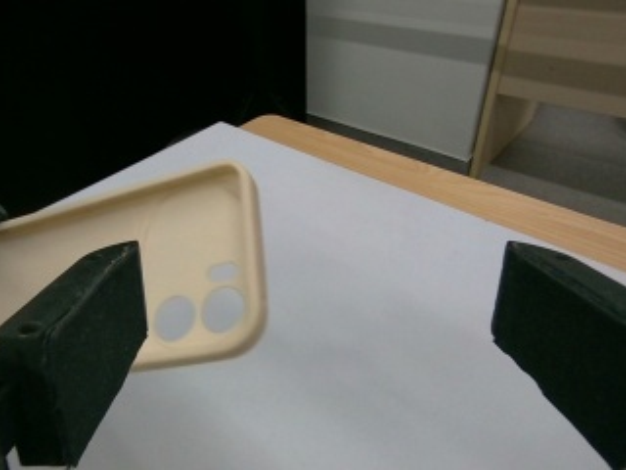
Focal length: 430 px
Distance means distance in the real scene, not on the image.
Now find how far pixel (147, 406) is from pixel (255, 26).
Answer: about 1406 mm
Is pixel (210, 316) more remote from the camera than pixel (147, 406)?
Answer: yes
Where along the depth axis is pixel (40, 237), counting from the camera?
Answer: about 199 mm
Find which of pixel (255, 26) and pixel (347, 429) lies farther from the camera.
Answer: pixel (255, 26)
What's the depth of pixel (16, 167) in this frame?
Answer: about 991 mm
